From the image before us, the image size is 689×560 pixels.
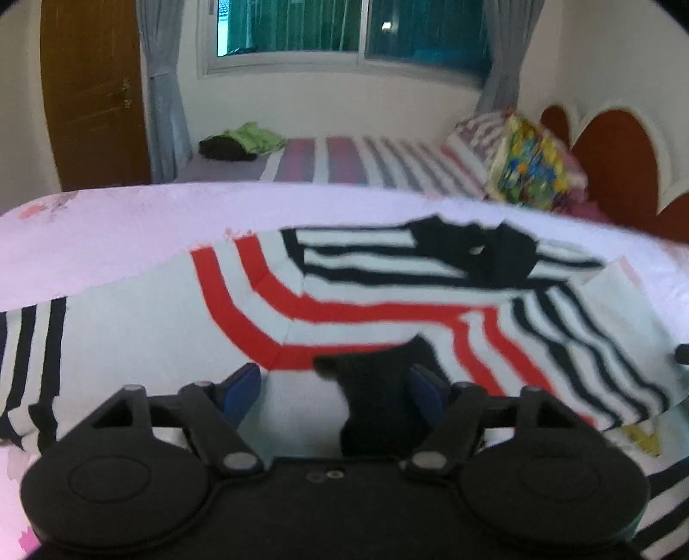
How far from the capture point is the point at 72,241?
27.2 centimetres

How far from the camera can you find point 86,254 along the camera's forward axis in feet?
0.84

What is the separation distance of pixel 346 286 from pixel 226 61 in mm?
1733

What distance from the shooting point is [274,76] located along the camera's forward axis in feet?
4.50

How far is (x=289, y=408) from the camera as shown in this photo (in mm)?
159

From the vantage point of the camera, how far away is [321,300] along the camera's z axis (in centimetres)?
22.2

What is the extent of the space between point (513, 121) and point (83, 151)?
2.42 meters

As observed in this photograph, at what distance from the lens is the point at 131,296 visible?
0.22 metres

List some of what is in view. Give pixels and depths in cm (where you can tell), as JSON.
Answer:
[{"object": "striped cover", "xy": [366, 168], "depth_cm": 121.6}, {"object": "wooden door", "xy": [95, 95]}, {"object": "colourful pillow", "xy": [530, 168], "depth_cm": 105.4}, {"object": "pale pink bedsheet", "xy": [108, 241], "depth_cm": 27.4}, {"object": "white knit sweater", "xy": [379, 280], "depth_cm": 24.6}, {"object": "black cuff", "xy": [379, 388], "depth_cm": 17.0}]

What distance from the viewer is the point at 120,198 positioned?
357 millimetres

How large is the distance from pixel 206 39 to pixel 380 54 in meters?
0.95

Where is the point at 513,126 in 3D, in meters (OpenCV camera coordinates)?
(0.777, -0.730, 1.107)

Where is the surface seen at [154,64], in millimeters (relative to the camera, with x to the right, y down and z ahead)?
(-919, -1141, 1096)

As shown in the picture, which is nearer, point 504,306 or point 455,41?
point 504,306

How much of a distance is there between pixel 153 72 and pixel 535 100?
2168 mm

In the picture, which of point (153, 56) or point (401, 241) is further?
point (153, 56)

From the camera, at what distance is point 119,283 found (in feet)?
0.75

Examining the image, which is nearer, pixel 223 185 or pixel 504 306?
pixel 504 306
